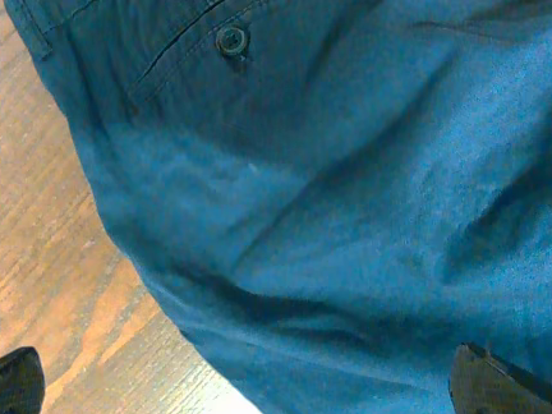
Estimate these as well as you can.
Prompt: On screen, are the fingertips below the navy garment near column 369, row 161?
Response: Yes.

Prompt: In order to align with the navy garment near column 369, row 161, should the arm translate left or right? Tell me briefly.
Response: My answer: right.

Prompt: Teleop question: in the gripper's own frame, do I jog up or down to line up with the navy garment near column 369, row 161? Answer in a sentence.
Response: The gripper should go up.

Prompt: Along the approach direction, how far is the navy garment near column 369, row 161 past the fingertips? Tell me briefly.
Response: Something like 106 millimeters.

